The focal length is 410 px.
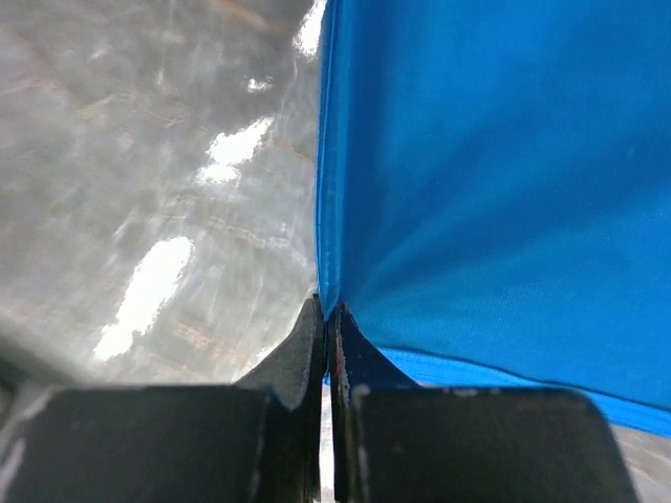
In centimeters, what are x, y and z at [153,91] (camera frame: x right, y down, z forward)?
(-5.8, -5.2, 13.0)

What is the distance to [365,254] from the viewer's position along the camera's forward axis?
0.141m

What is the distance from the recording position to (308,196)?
13.7 cm

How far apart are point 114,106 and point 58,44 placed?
24mm

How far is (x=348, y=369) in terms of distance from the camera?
0.280ft

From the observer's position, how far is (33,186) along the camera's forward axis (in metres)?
0.155

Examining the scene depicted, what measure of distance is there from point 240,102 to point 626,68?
10.8 centimetres

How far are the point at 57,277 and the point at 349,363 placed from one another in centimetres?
15.0

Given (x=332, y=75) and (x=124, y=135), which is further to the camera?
(x=124, y=135)

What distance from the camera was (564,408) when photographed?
33mm

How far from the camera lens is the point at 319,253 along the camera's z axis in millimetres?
144

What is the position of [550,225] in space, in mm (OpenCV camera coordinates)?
(69, -8, 129)

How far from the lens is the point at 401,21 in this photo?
109 mm

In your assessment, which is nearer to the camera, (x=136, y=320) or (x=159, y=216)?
(x=159, y=216)

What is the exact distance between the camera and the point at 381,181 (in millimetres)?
129

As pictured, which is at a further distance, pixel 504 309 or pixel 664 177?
pixel 504 309

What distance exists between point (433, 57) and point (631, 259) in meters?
0.090

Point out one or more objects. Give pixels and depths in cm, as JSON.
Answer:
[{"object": "napkin", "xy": [493, 189], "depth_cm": 12.6}]
